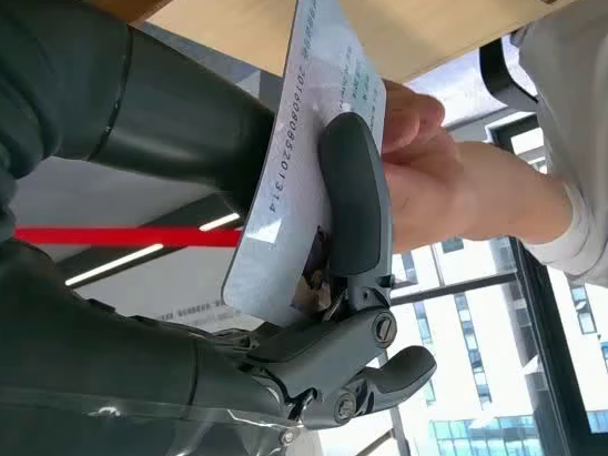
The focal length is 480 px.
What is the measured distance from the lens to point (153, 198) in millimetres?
3529

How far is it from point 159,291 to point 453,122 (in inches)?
108.86

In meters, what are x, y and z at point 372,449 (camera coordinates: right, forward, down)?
(0.545, 3.713, 1.766)

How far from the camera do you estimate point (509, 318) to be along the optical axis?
3.848 m

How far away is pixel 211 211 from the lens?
3763 millimetres

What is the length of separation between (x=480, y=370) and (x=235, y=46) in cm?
403.8

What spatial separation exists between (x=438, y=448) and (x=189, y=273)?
266.1 centimetres

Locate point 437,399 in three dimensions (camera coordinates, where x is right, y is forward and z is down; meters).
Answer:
(1.198, 4.142, 1.540)

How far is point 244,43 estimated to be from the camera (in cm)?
52.4

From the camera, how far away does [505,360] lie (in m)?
3.850

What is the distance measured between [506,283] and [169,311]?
2833mm

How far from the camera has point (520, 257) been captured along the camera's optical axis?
3602 millimetres

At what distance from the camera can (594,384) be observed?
3.331 m

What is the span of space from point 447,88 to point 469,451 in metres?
3.037

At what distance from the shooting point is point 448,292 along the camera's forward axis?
413.9 centimetres

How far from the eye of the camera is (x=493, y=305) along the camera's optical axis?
392.9cm

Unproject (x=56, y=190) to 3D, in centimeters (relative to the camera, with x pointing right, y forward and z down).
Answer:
(-146.4, 297.7, -22.3)

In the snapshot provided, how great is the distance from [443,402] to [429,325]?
682 mm
